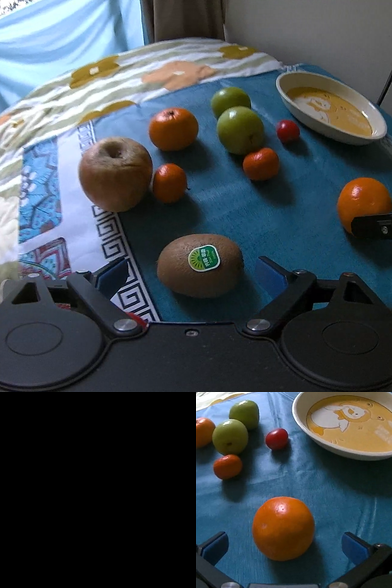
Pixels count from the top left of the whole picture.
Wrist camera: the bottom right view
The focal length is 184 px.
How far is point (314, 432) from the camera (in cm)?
26.0
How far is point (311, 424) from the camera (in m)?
0.269
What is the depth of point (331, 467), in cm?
23.0
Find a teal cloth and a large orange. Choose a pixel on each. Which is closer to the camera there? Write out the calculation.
Teal cloth: pixel (342, 496), depth ≈ 20.7 cm
Large orange: pixel (283, 528), depth ≈ 14.8 cm
Comparison: 14.8 < 20.7
Closer to the camera: large orange
